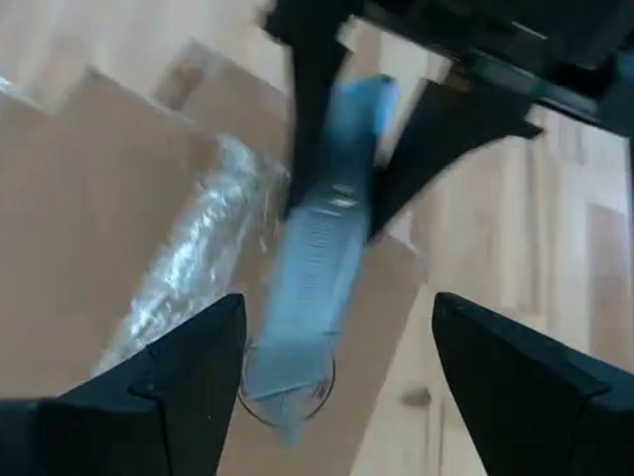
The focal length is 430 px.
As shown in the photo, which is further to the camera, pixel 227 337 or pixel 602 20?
pixel 602 20

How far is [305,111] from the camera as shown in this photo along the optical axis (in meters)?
0.153

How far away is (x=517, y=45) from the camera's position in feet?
0.464

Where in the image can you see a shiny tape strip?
[176,266]

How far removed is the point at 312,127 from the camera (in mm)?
156

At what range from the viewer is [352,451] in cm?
30.4

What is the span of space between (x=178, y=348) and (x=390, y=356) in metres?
0.278

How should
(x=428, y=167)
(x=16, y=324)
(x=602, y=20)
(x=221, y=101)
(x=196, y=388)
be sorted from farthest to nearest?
(x=221, y=101) > (x=16, y=324) > (x=428, y=167) > (x=602, y=20) > (x=196, y=388)

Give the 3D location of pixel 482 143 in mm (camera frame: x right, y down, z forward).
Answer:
(60, -34, 157)

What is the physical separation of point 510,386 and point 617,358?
1.280ft

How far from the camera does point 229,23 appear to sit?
0.367 m

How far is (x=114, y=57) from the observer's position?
33.2 centimetres

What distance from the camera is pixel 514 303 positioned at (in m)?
0.367

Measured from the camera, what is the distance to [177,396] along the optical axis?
0.062 meters

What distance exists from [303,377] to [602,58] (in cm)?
13.9

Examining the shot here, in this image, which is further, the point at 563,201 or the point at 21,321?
the point at 563,201

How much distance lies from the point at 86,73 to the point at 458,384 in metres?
0.349

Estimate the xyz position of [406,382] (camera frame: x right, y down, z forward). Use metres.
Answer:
(0.068, 0.110, 0.327)
